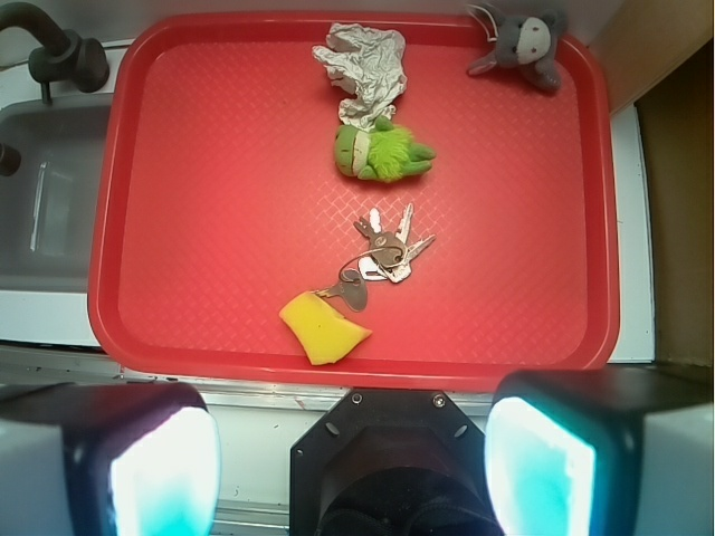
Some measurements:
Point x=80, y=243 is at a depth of 30 centimeters.
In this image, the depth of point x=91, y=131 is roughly 31 centimeters.
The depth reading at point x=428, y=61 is 29 centimeters.
